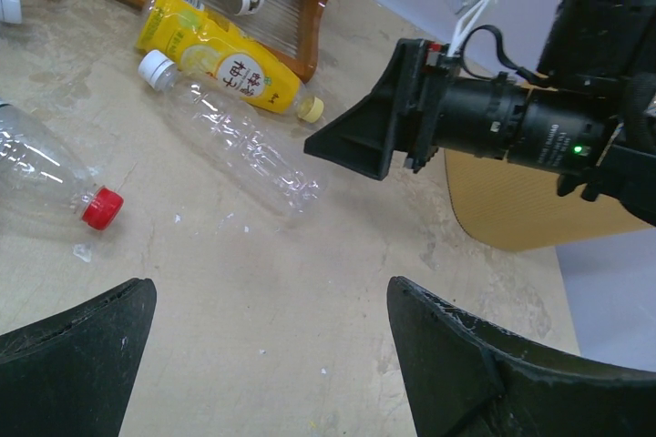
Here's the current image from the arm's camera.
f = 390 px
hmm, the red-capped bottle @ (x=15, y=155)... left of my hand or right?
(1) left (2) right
1
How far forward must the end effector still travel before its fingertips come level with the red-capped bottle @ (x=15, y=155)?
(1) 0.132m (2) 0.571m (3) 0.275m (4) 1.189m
1
